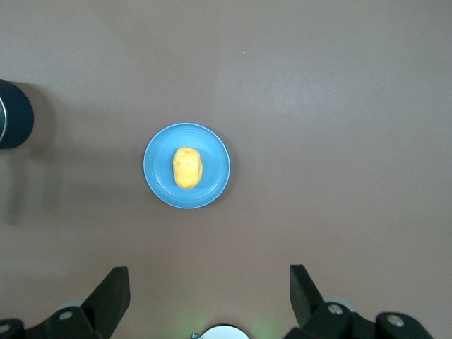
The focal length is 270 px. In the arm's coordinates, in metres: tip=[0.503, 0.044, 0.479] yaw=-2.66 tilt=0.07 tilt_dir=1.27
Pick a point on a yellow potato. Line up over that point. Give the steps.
Yellow potato: pixel (187, 165)
Spot straight below the gripper: (231, 161)
Offset right in the image ≈ -0.094 m
Offset up in the image ≈ -0.002 m
Image right, in the arm's axes = (cos(yaw), sin(yaw)) = (cos(-2.66), sin(-2.66)) = (-0.886, -0.463)
Image up, in the arm's axes = (-sin(yaw), cos(yaw)) = (0.463, -0.886)
Move = offset right × image right + offset up × image up = -0.094 × (-0.886, -0.463) + (-0.002) × (0.463, -0.886) = (0.082, 0.045) m
Target = tip + move = (0.503, 0.044) + (0.082, 0.045) = (0.585, 0.089) m
Distance to move = √(0.082² + 0.045²) = 0.094 m
Already lined up (within 0.02 m)? 0.094 ≥ 0.02, so no
